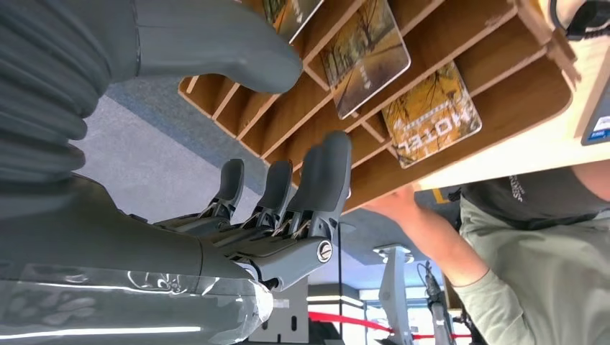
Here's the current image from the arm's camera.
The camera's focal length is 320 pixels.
Measured from the camera, the surface at x=318, y=39 is 178 millimeters away.
Along the camera's viewing axis, the surface at x=454, y=53 is 160 millimeters out.
distance from the surface at x=393, y=20 to the surface at x=454, y=53 is roughly 35 millimeters
Going straight from the surface at x=306, y=37 to the surface at x=318, y=39 covers 16 millimeters.
The camera's distance to the surface at x=306, y=37 comes out to 191 millimeters.
Along the camera's viewing axis, the surface at x=320, y=23 is 183 millimeters out.
Looking at the surface at x=220, y=108 and the surface at x=410, y=40, what sits nearer the lens is the surface at x=410, y=40.
Relative to the camera, the surface at x=393, y=20 sits at a depth of 162 millimeters.
